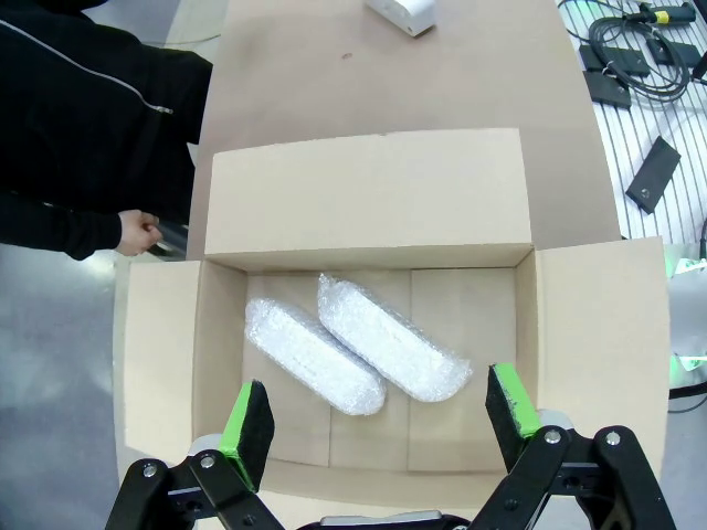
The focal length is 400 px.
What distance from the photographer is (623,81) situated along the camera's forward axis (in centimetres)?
57.1

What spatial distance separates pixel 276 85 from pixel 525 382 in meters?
0.538

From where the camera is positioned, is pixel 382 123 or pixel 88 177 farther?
pixel 88 177

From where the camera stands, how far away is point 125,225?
2.219ft

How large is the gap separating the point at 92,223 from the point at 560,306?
0.729m

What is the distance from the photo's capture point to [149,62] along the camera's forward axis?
571 mm

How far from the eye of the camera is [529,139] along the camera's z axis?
47.4cm

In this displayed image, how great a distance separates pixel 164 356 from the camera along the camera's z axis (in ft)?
1.367

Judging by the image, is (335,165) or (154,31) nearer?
(335,165)

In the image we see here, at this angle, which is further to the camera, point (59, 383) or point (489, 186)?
point (59, 383)

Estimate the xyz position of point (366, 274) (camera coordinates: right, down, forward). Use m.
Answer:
(0.016, 0.007, 0.482)

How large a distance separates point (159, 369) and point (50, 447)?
212.4cm

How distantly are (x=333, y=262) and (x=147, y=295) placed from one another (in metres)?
0.228

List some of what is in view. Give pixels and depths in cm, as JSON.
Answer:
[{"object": "open cardboard box", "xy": [370, 193], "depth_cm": 39.2}]

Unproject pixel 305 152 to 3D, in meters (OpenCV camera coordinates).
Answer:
(-0.050, -0.123, 0.412)

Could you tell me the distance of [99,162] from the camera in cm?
57.2

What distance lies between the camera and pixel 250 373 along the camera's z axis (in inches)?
19.48

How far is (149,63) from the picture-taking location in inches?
22.59
